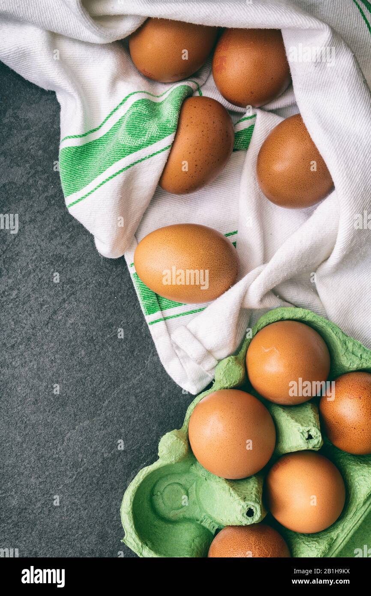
Find the true width of the brown egg seen at x=186, y=263. Tell me briefly. Answer: 4.3 cm
the depth at the brown egg seen at x=186, y=263? Tell me briefly. Answer: About 40.2 cm.
